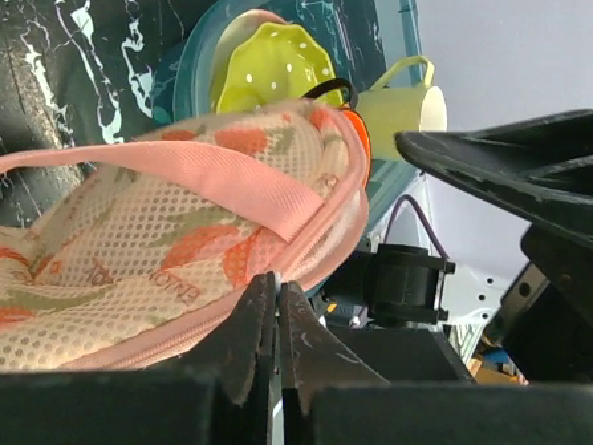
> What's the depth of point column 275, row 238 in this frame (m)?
It's about 0.184 meters away.
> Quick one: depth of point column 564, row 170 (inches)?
6.1 inches from the camera.
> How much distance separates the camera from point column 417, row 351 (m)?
0.210 meters.
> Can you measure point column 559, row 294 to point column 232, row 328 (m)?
Roughly 0.156 meters in a straight line.
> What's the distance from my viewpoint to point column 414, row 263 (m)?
The depth is 0.514 meters.
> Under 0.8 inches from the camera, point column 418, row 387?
no
